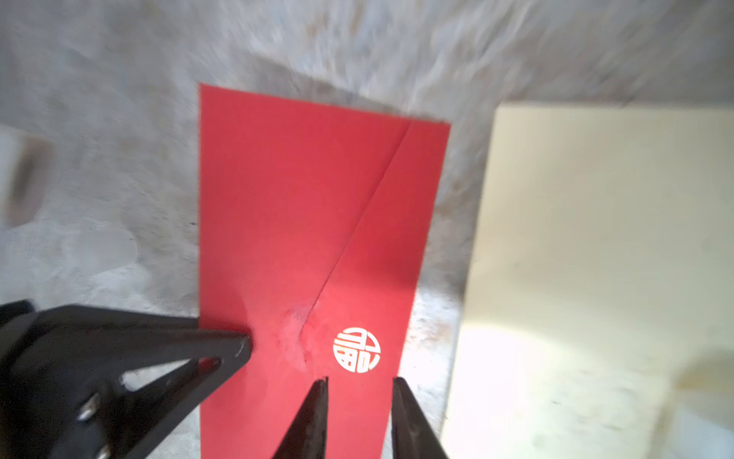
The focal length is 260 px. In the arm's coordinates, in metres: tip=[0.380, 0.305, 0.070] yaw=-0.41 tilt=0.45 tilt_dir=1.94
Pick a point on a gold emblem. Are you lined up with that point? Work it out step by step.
Gold emblem: pixel (356, 350)
Spot straight below the gripper: (378, 334)
Gap right in the image ≈ -0.012 m
Gap up in the image ≈ -0.011 m
Image right, in the arm's axes = (cos(yaw), sin(yaw)) = (cos(-0.41), sin(-0.41)) = (0.917, -0.399)
Image up, in the arm's axes = (-sin(yaw), cos(yaw)) = (0.399, 0.917)
Move = gap right * image right + gap up * image up = -0.012 * (0.917, -0.399) + (-0.011) * (0.399, 0.917) = (-0.015, -0.005) m
Goal = tip + move = (0.380, 0.305) + (-0.015, -0.005) = (0.365, 0.300) m
Distance to move = sqrt((-0.015)^2 + (-0.005)^2) = 0.016 m
Lined up (within 0.02 m)? 0.016 < 0.02, so yes
